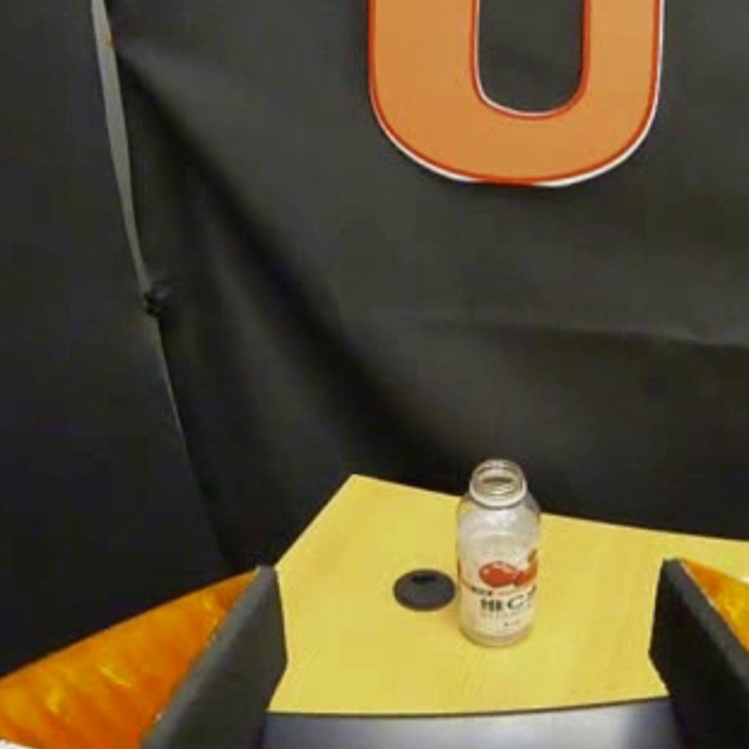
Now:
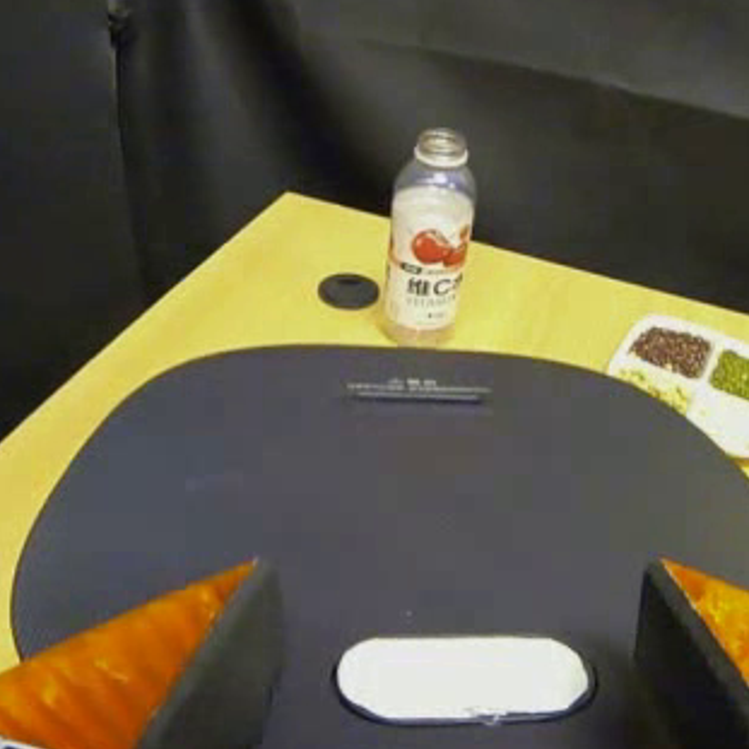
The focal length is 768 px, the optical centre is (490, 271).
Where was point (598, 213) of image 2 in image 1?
[678, 462]
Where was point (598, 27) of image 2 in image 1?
[653, 275]
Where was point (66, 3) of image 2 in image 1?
[95, 285]
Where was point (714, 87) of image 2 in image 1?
out of view
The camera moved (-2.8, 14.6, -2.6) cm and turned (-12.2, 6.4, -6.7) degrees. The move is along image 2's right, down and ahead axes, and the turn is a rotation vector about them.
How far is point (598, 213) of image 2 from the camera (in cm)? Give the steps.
In image 1: (678, 462)
Lens distortion: too large to triangulate
Depth: about 83.6 cm
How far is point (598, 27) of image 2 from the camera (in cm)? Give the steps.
In image 1: (653, 275)
Lens distortion: too large to triangulate
Depth: about 74.0 cm
